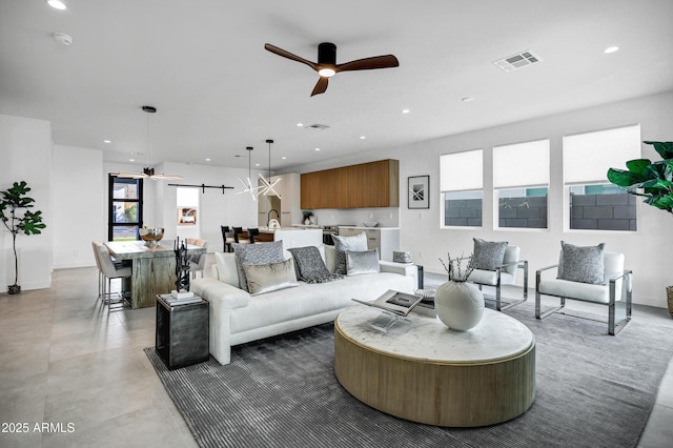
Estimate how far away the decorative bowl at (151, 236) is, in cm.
514.1
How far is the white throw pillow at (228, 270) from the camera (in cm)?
345.9
